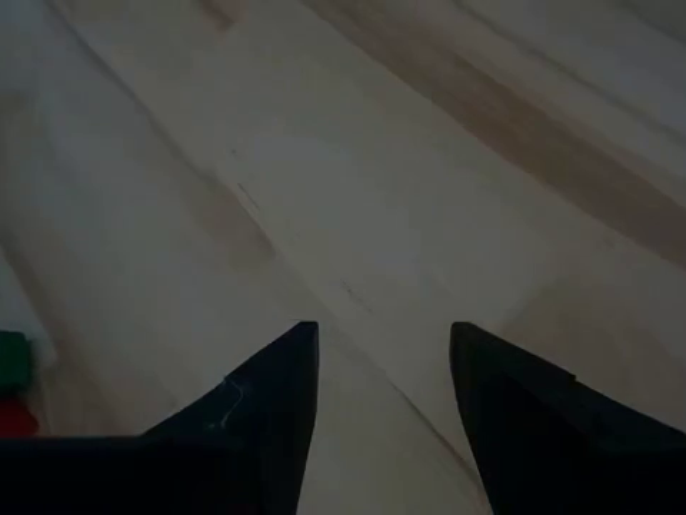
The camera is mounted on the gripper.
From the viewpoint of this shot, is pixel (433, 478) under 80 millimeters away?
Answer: No
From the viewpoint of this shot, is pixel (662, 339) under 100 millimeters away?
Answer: No
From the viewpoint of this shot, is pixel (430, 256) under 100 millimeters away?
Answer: No
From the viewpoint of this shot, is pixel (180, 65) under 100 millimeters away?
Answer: No
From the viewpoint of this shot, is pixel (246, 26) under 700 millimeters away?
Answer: Yes
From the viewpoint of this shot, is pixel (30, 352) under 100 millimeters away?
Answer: No
